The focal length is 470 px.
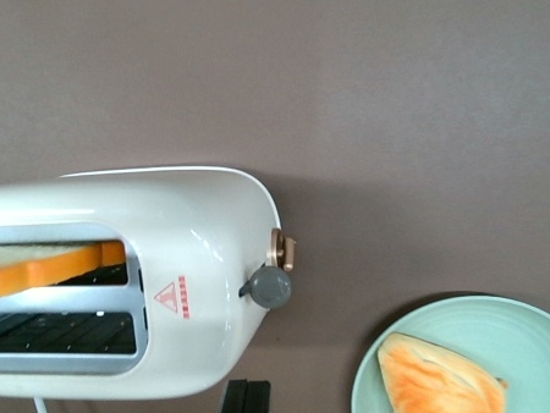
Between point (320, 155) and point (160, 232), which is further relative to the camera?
point (320, 155)

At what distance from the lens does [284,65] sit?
0.39 metres

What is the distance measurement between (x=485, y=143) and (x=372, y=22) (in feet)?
0.43

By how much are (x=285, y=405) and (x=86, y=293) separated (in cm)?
23.5

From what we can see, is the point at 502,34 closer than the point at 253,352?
Yes

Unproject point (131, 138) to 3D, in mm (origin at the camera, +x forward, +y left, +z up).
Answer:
(415, 125, 59)

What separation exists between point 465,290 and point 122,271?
27.2 centimetres

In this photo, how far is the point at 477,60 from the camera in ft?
1.20

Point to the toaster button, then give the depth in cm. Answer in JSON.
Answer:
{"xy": [270, 288], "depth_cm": 26.4}

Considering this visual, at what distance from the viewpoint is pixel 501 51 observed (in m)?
0.36

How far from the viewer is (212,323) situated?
254mm

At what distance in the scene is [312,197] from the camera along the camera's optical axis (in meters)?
0.40

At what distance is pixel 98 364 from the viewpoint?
0.27 m

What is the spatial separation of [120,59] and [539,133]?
346 millimetres

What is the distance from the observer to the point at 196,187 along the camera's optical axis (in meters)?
0.28

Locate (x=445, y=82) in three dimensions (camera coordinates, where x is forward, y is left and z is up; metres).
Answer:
(0.370, -0.133, 0.096)

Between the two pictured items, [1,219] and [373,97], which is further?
[373,97]

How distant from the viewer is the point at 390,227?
1.276ft
